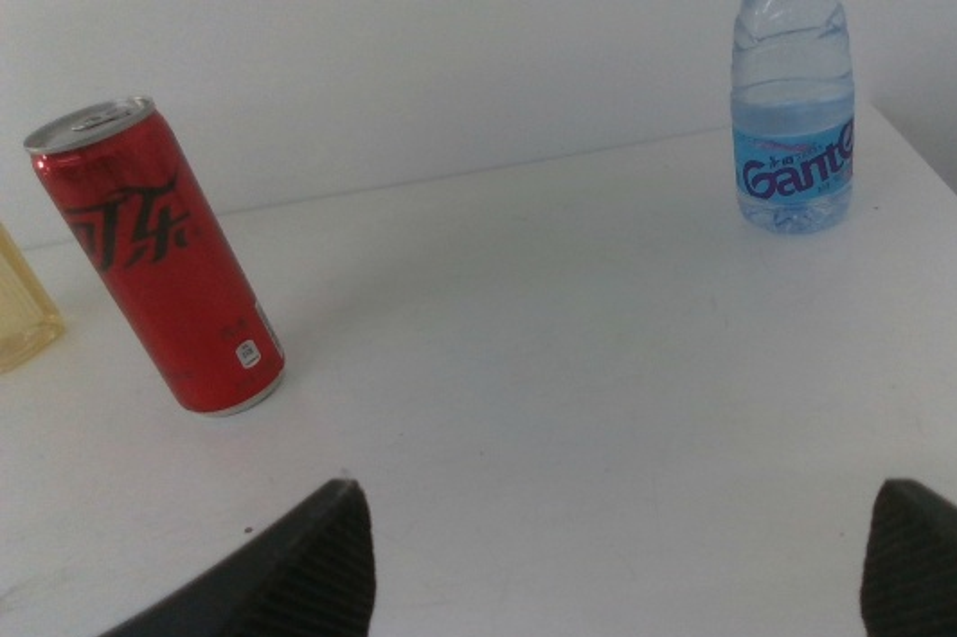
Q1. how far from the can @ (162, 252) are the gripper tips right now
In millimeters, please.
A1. 320 mm.

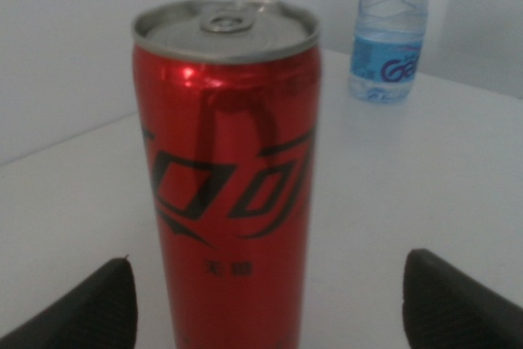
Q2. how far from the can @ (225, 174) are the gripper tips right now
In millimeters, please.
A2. 37 mm.

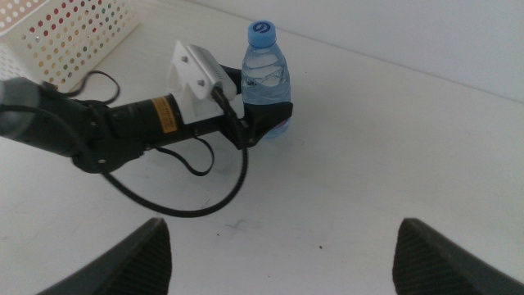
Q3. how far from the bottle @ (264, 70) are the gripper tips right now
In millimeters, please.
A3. 330 mm.

